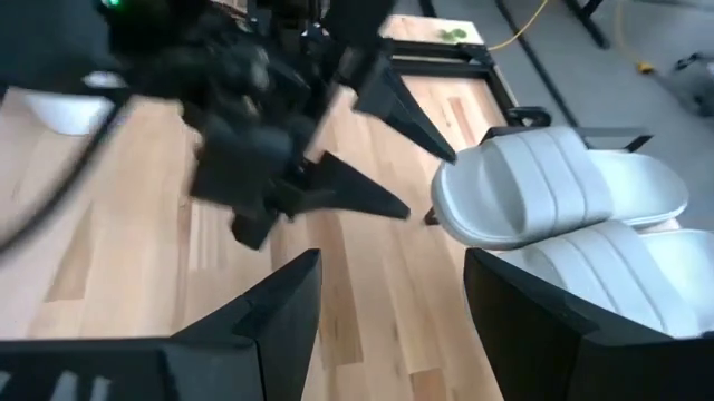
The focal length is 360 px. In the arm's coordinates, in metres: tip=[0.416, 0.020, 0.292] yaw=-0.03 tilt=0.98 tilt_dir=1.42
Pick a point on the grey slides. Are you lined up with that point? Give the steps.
Grey slides: at (558, 194)
Going straight down, the gripper lands at: (321, 391)
Error right in the image ≈ 0.155 m
Error up in the image ≈ 0.114 m
Image right, in the arm's axes = (cos(yaw), sin(yaw)) = (cos(-0.03), sin(-0.03)) = (1.000, -0.030)
Image up, in the arm's axes = (-sin(yaw), cos(yaw)) = (0.030, 1.000)
Move = error right × image right + error up × image up = 0.155 × (1.000, -0.030) + 0.114 × (0.030, 1.000) = (0.158, 0.109) m
New position = tip + move = (0.416, 0.020) + (0.158, 0.109) = (0.574, 0.129) m
Distance to move = √(0.158² + 0.109²) = 0.192 m
Lined up (within 0.02 m)? 0.192 ≥ 0.02, so no
